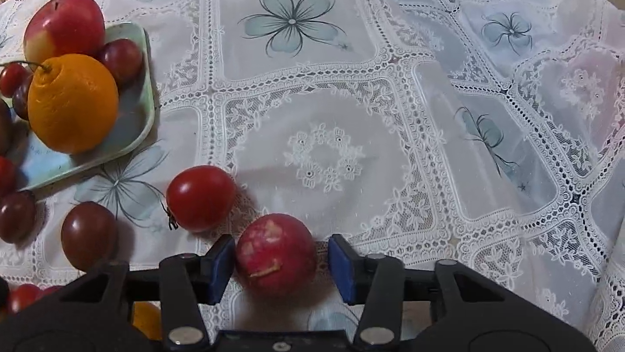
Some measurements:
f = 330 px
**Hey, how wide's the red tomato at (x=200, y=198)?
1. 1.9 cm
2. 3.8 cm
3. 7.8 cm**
2

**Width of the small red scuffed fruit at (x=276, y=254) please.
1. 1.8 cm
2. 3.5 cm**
2

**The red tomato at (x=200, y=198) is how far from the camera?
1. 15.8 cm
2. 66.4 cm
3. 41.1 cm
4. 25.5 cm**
1

